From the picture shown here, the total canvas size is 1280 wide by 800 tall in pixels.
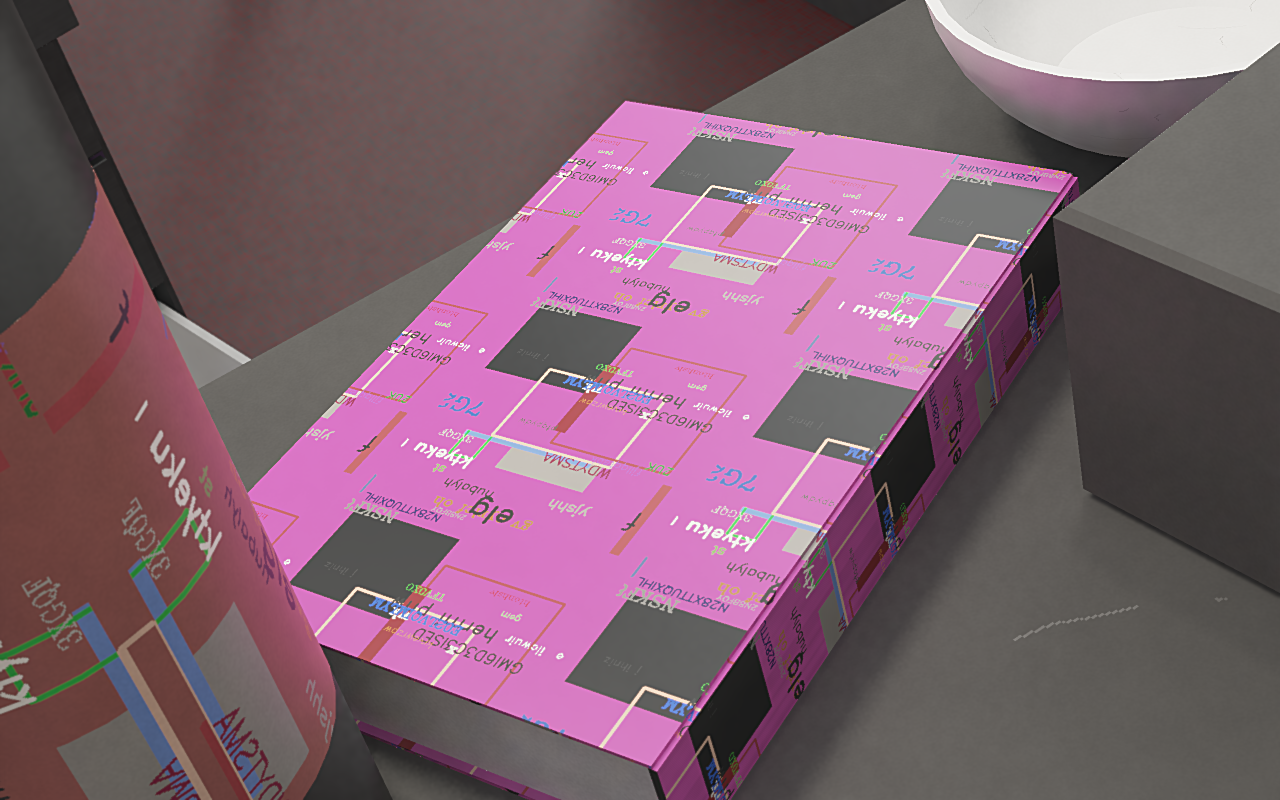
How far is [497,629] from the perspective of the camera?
384 millimetres

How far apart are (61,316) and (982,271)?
0.217m

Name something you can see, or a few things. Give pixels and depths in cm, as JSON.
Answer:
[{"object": "book", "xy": [659, 447], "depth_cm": 41.4}]

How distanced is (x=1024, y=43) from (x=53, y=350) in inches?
12.50

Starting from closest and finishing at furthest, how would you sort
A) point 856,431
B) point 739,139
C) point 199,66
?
point 856,431 < point 739,139 < point 199,66

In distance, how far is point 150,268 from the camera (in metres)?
1.802

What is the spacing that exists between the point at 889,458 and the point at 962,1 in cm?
16.4

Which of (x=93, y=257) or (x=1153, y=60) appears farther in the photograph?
(x=1153, y=60)

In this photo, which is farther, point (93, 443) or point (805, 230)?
point (805, 230)

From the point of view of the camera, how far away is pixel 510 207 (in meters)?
2.059

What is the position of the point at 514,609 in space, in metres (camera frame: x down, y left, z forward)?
(0.040, 0.024, 0.387)

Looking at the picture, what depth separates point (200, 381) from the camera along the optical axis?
6.174 ft

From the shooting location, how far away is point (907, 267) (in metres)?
0.440

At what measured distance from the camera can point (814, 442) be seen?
0.404 metres

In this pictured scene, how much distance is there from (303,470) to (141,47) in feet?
7.196

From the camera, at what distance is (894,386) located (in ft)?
1.351

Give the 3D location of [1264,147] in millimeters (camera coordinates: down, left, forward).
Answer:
(-46, -113, 369)

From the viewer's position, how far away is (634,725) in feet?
1.177
